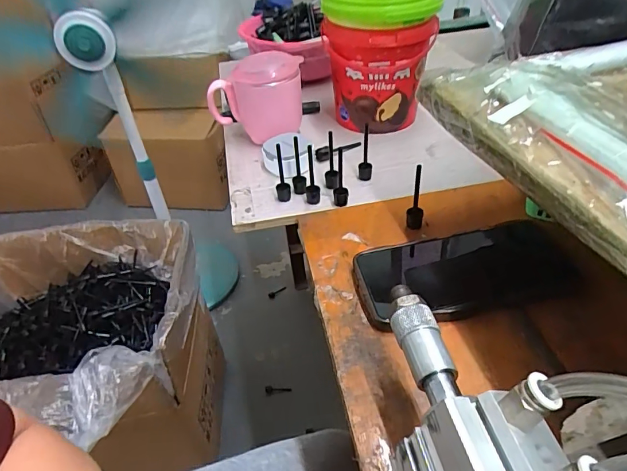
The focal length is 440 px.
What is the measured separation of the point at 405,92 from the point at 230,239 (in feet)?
4.13

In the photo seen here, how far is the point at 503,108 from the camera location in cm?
26.9

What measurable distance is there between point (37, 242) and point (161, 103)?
92.7cm

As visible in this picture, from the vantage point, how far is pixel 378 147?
52.3 centimetres

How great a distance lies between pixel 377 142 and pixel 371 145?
0.02 m

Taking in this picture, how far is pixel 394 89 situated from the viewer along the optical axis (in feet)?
1.67

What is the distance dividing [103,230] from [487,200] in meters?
0.76

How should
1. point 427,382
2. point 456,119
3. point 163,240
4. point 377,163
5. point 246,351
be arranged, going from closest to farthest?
point 427,382 → point 456,119 → point 377,163 → point 163,240 → point 246,351

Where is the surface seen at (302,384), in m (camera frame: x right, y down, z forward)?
(-0.027, 0.368, 1.075)

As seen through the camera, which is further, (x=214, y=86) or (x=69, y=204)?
(x=69, y=204)

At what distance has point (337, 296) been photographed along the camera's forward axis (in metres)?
0.35

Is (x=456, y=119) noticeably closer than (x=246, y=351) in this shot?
Yes

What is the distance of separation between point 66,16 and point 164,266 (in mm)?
502

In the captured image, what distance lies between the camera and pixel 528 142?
24.8cm

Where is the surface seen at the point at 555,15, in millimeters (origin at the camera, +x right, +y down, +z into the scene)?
(216, -197, 390)

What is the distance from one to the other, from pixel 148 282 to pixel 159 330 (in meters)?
0.26

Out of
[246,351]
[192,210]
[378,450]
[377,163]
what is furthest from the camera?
[192,210]

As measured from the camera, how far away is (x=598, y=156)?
0.701 feet

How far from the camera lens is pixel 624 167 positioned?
0.20m

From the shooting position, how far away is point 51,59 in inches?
55.68

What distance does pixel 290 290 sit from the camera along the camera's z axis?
1326 mm

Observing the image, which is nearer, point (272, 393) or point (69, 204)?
point (272, 393)

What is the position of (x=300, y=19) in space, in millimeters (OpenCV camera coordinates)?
(-18, -316, 638)
